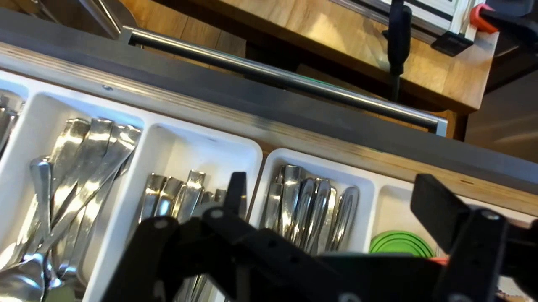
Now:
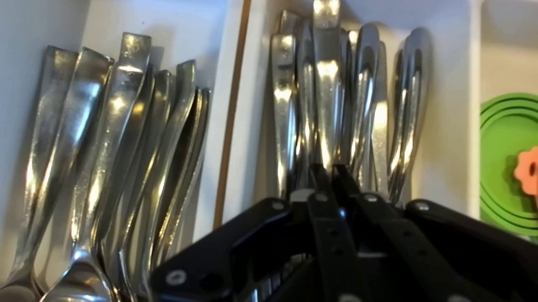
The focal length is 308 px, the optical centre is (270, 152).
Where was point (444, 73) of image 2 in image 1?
[360, 217]
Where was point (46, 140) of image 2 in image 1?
hidden
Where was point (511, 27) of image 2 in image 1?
[402, 194]
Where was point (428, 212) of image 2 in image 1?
on the gripper
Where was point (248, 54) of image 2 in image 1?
[256, 201]
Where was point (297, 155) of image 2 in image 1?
hidden
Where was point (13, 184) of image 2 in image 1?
[124, 246]
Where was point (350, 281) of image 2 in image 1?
on the gripper
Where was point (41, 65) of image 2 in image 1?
[146, 182]
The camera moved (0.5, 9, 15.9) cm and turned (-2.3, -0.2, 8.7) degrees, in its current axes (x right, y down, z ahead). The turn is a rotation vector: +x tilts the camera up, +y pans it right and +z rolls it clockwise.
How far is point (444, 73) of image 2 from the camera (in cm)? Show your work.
In image 1: (360, 217)
Lens distortion: small
With the camera's turn undone = (360, 217) rotated by (2.3, 0.2, -8.7) degrees = (368, 190)
Disparity in y = 190 − 73 = 117 px
Pixels from centre = 190 − 152 = 38 px
Depth = (focal length × move down − pixels from centre × move ahead) / disparity = (308 × 9 − 38 × 15.9) / 117 = (2772 − 604.2) / 117 = 2167.8 / 117 = 18.5 cm
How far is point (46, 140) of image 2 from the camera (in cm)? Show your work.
In image 1: hidden, so can't triangulate
Depth ≈ 17.2 cm
